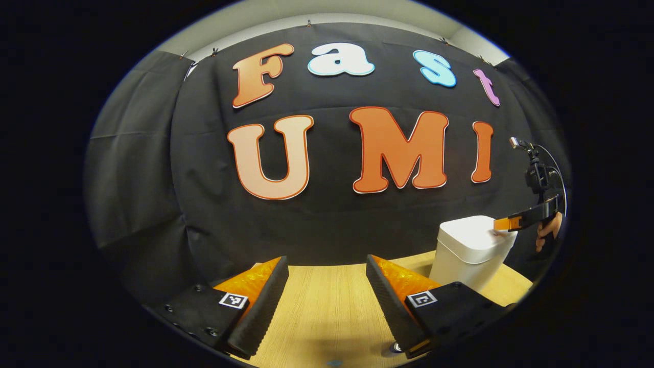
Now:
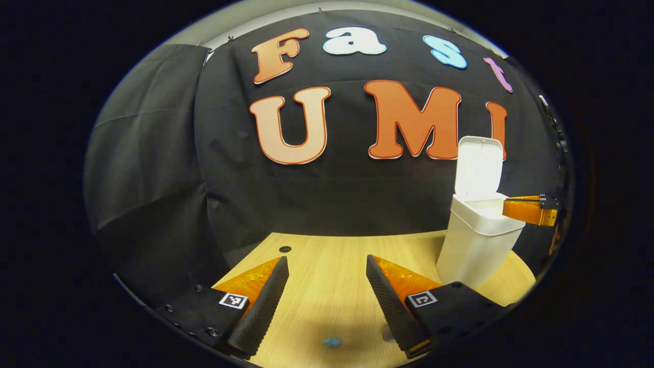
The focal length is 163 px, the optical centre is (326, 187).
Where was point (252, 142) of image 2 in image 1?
[230, 173]
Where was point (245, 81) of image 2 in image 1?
[223, 103]
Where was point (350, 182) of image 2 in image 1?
[334, 216]
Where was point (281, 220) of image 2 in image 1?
[265, 253]
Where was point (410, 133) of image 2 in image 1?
[396, 164]
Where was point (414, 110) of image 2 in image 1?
[401, 139]
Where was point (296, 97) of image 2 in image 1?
[277, 126]
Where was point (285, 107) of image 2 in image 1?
[265, 136]
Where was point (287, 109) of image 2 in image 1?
[267, 139]
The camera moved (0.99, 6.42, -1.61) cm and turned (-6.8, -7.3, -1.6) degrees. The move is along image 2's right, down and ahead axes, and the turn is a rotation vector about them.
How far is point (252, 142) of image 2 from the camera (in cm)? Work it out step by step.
Match in image 1: (230, 173)
Lens distortion: too large to triangulate
Depth: about 53.8 cm
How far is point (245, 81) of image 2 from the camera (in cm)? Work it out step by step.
Match in image 1: (223, 103)
Lens distortion: too large to triangulate
Depth: about 44.5 cm
